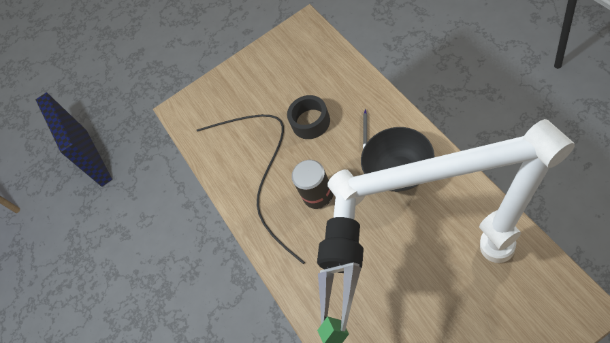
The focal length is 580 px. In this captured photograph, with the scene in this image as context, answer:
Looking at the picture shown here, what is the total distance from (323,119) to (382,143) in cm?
15.7

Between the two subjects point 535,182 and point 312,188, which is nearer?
point 535,182

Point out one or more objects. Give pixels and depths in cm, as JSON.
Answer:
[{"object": "pen", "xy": [365, 128], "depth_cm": 139.4}, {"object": "can", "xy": [312, 184], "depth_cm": 124.0}]

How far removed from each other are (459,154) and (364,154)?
0.356 metres

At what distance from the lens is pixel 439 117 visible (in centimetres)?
229.4

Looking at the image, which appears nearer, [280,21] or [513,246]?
[513,246]

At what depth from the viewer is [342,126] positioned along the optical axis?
4.672ft

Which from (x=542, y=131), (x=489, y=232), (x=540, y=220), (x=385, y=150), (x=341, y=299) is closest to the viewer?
(x=542, y=131)

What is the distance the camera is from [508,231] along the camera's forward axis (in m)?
1.078

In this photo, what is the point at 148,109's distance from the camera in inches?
105.62

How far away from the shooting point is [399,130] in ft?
4.340

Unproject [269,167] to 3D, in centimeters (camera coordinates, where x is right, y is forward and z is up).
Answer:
(-8.8, 141.3, 1.1)

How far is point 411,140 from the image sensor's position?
132.7 centimetres

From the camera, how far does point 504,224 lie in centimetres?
106.4

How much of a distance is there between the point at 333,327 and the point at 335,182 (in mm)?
277

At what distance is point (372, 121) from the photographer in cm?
141.1

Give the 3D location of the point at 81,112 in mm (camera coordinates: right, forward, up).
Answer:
(-1077, 2774, 284)

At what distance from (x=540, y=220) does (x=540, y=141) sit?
1218 millimetres
